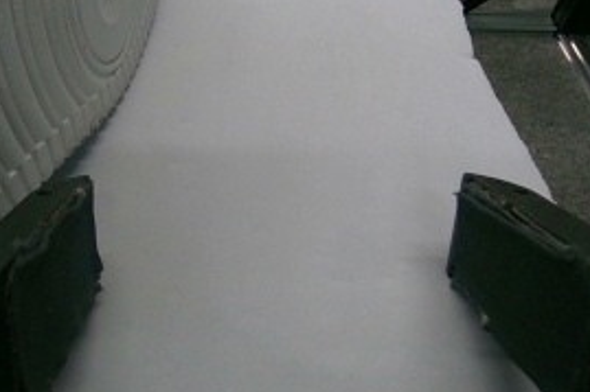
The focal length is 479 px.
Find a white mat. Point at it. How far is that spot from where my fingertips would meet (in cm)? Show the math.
Where the fingertips would meet: pixel (269, 202), depth ≈ 11.2 cm
White mat: pixel (295, 77), depth ≈ 14.5 cm
Forward = object depth − fingertip depth = 14.5 − 11.2 = 3.3 cm
Right of the fingertips ≈ 1.0 cm
Down from the fingertips ≈ -3.6 cm
Straight-line distance = √(forward² + right² + down²) = √(3.3² + 1.0² + (-3.6)²) = 5.0 cm
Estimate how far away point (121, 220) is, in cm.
11.5
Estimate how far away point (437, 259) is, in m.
0.10
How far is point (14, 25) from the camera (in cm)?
9.2
